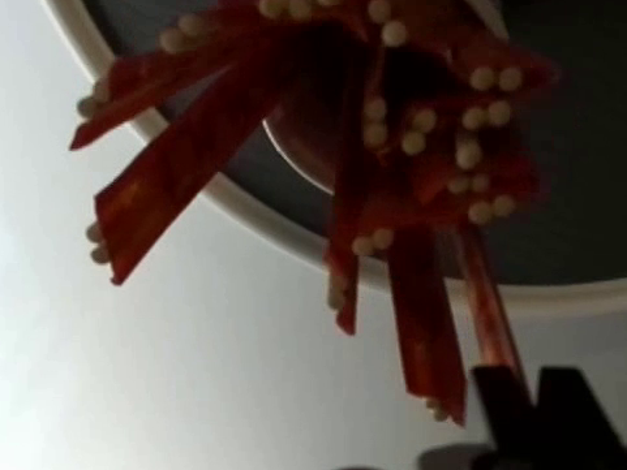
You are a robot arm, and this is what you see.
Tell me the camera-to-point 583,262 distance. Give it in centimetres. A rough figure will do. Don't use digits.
forty-eight centimetres

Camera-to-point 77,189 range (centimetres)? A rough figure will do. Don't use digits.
fifty-seven centimetres

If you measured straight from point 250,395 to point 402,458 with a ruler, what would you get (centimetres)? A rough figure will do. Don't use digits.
eleven centimetres

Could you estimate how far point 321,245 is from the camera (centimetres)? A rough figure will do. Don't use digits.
fifty-one centimetres

